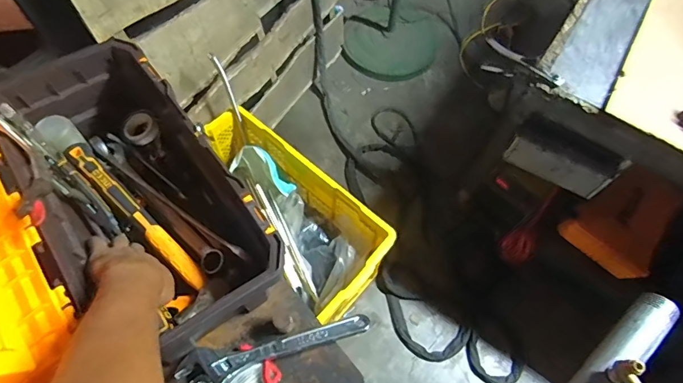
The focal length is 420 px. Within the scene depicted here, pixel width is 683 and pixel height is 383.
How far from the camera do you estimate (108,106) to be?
0.663m

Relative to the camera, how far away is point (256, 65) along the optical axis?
4.596 feet

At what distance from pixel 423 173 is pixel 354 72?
0.583 metres

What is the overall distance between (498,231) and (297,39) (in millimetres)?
960

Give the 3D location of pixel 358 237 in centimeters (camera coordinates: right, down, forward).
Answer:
(5.1, 14.2, 130.3)

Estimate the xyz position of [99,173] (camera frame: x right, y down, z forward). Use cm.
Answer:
(-33.0, -2.4, 57.5)

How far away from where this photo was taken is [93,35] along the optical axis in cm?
90.9

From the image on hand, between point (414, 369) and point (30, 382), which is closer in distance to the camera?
point (30, 382)

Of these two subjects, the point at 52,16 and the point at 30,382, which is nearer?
the point at 30,382

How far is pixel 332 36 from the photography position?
1.742 metres

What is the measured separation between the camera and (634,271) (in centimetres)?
119.8

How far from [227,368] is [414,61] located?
1.642 m

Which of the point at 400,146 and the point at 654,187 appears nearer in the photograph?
the point at 654,187

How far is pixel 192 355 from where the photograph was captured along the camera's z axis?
21.27 inches

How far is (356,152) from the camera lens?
1616mm

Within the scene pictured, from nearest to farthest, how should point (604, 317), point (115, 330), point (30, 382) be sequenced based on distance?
point (115, 330), point (30, 382), point (604, 317)

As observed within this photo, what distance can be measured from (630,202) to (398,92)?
3.147ft

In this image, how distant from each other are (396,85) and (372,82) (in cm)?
10.6

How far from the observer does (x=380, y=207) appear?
4.946 feet

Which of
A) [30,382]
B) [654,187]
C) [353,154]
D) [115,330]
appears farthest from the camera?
[353,154]

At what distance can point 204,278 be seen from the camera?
0.547 meters

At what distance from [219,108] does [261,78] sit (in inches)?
9.03

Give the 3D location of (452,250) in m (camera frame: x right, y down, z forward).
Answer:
(0.368, 0.197, 1.408)
